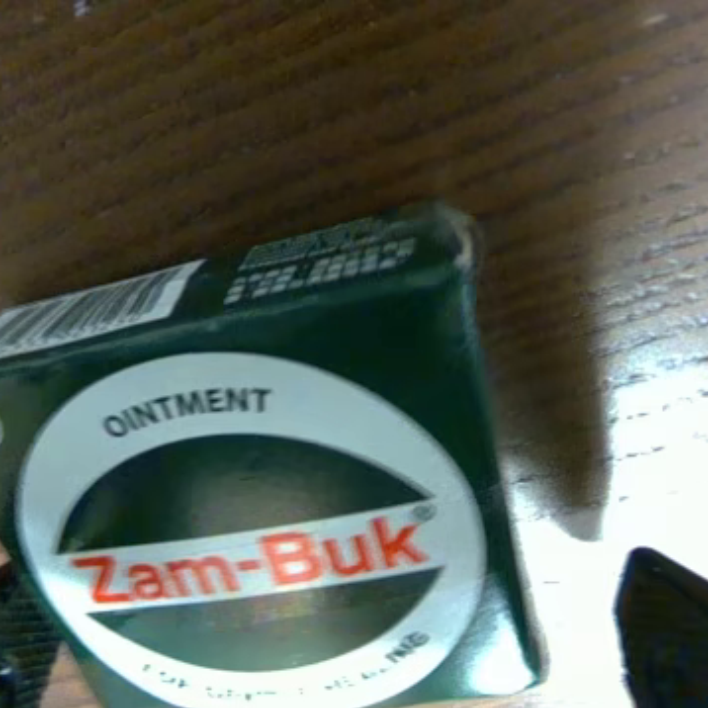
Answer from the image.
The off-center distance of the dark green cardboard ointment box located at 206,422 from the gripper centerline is 1.1 centimeters left.
